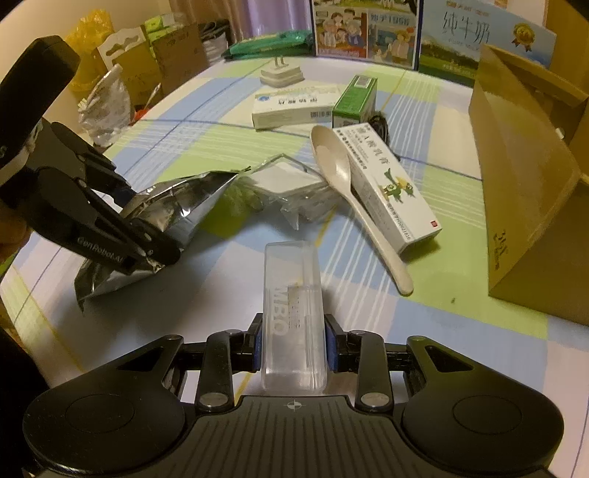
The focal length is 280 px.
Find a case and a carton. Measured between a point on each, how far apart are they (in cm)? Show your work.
Case: at (293, 320), depth ≈ 11.3 cm
Carton: at (394, 188), depth ≈ 20.5 cm
Gap across the image ≈ 11.3 cm
Depth gap = 20.5 - 11.3 = 9.2 cm
Distance = √(gap across the image² + depth gap²) = √(11.3² + 9.2²) = 14.6 cm
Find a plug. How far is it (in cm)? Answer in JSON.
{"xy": [282, 75], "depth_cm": 39.2}
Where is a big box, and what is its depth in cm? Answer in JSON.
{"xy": [523, 206], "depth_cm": 14.1}
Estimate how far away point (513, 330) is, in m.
0.16
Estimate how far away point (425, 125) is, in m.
0.31
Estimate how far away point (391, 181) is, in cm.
20.8
